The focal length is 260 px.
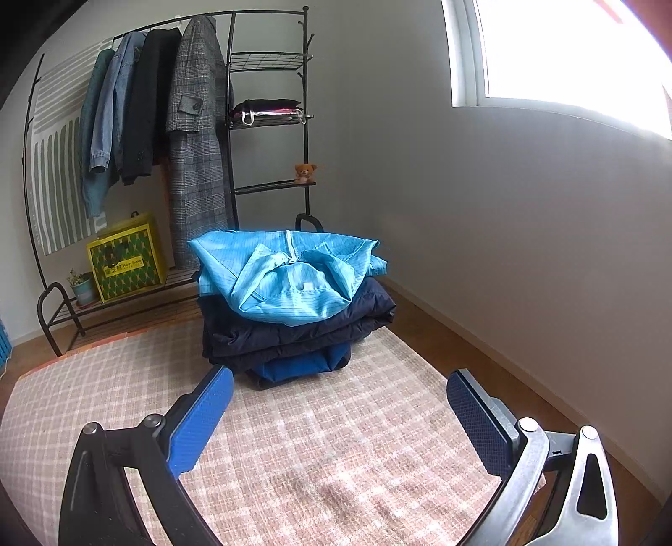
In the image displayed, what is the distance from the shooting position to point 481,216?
78.0 cm

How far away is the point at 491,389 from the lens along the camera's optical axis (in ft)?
2.428

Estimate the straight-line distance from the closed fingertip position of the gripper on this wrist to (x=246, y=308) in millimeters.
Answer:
223

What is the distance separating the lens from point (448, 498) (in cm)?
22.6

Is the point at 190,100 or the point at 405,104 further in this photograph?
the point at 405,104

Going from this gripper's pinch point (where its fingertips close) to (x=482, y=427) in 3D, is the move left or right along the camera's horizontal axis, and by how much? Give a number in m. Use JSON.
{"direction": "right", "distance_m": 0.051}

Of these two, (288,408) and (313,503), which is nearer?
(313,503)

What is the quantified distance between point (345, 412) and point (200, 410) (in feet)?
1.056

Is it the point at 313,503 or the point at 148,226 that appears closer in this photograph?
the point at 313,503

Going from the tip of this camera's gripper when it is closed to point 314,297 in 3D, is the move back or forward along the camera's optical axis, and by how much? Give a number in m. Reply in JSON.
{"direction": "forward", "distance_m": 0.226}

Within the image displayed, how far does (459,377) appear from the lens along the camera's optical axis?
0.095 m

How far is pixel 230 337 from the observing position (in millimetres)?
321

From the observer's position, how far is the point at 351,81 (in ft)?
3.743

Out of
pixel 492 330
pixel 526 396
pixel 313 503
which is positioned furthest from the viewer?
pixel 492 330

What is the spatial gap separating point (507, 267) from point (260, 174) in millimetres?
1309

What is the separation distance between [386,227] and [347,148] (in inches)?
22.49

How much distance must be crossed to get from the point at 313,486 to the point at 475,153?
0.996 meters

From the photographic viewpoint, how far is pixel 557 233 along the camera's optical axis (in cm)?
54.0

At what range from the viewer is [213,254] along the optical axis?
1.314ft

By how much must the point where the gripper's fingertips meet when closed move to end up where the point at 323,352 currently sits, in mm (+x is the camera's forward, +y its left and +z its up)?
(288, 25, -62)

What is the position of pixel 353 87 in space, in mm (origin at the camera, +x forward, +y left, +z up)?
(1152, -86, 1182)

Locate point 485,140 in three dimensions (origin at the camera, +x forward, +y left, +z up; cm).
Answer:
(66.0, -49.7, 51.1)

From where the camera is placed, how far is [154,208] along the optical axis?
3.130ft

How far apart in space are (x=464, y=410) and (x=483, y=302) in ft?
3.027

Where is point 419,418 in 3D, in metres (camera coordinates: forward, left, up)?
(0.347, -0.123, -0.192)

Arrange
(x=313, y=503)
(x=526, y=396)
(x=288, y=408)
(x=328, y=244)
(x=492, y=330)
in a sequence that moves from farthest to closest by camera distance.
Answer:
(x=492, y=330)
(x=526, y=396)
(x=328, y=244)
(x=288, y=408)
(x=313, y=503)

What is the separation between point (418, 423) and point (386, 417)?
0.051 metres
